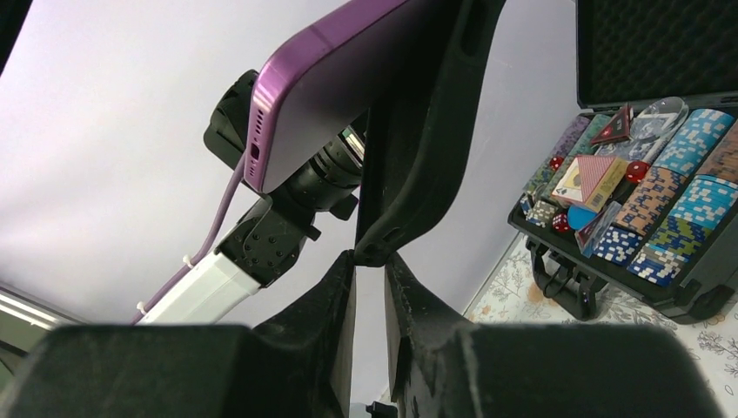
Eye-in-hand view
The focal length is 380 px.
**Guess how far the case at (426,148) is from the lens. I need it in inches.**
~4.2 in

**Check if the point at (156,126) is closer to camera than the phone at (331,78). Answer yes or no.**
No

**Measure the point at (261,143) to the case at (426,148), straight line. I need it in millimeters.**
~50 mm

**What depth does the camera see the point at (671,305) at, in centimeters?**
~31.6 cm

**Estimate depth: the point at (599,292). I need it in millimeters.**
~451 mm

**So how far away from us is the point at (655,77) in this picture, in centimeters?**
~46.6 cm

